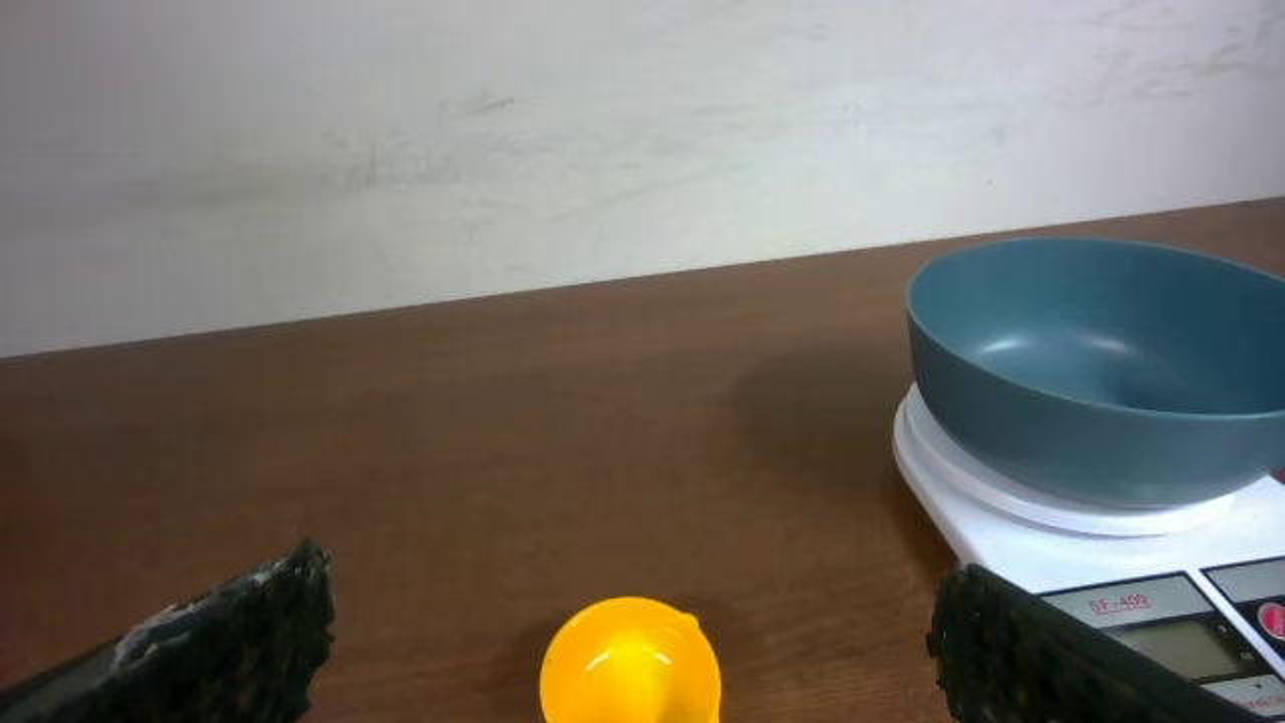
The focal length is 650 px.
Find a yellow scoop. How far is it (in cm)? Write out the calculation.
Location: (631, 659)
Opposite edges: (543, 659), (715, 659)
Apparent size = 715 − 543 = 172 px
Physical size ≈ 6.4 cm
Depth = focal length × physical size / apparent size = 650 × 6.4 / 172 = 24.2 cm
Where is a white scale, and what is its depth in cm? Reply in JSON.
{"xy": [1127, 567], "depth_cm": 26.5}
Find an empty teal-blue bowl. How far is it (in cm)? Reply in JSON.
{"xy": [1101, 368], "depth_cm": 35.1}
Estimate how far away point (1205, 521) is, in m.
0.275
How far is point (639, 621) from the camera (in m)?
0.253
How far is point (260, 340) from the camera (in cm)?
58.7
